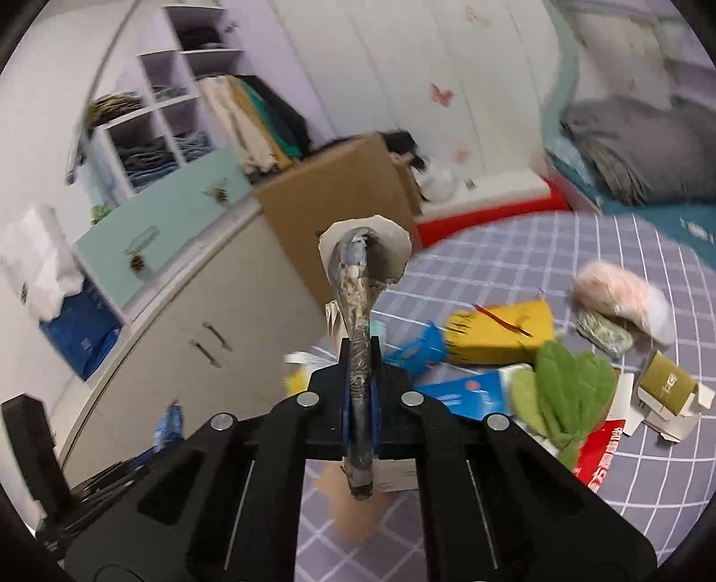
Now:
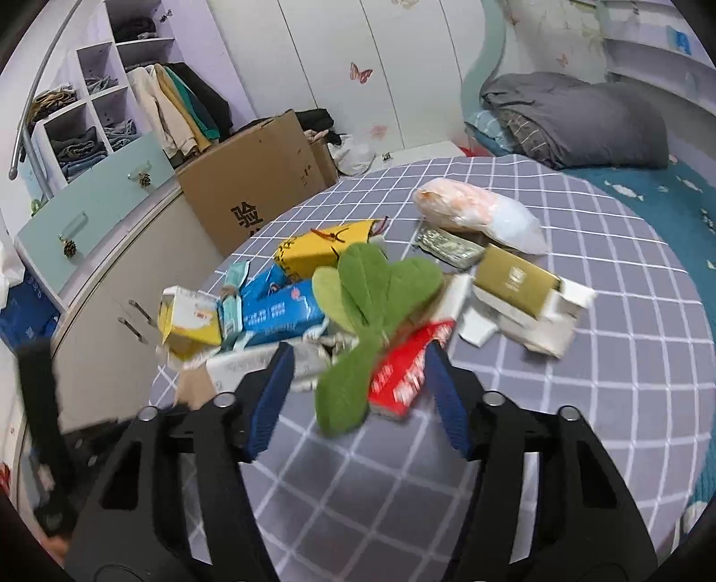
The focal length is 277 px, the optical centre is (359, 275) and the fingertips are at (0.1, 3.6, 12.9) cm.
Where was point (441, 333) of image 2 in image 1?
[617, 435]
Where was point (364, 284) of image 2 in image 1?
[560, 389]
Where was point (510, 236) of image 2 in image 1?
[658, 330]
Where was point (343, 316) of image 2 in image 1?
[540, 421]
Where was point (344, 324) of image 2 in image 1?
[540, 428]
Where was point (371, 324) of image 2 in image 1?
[567, 431]
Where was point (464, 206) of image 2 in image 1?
[624, 296]
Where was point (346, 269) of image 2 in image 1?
[543, 373]
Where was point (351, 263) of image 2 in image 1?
[547, 366]
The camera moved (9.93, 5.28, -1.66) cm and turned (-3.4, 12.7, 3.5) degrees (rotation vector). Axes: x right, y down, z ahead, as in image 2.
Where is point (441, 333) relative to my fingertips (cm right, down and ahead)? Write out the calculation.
Match in image 1: (617, 435)
Lens distortion: too large to triangulate
Depth by eye: about 15.0 cm
Right of the camera: about 4.6 cm
Down from the camera: about 3.3 cm
From the fingertips = (right, down, depth) - fingertips = (4.6, 3.3, 15.0) - (0.1, 3.6, 12.9) = (4.5, -0.3, 2.1) cm
Would closing now pinch that exact spot? no
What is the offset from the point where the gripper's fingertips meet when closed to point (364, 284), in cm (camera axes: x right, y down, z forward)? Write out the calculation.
Match in image 1: (560, 389)
Lens distortion: too large to triangulate
Depth by eye: about 17.1 cm
Right of the camera = (x - centre x) * depth / focal length = (364 - 359) * 17.1 / 277 = 0.3 cm
Down from the camera = (y - centre y) * depth / focal length = (284 - 275) * 17.1 / 277 = 0.6 cm
From the fingertips = (right, down, depth) - fingertips = (0.3, 0.6, 17.1) - (0.1, 3.6, 12.9) = (0.2, -3.0, 4.2) cm
Would closing now pinch that exact spot? no
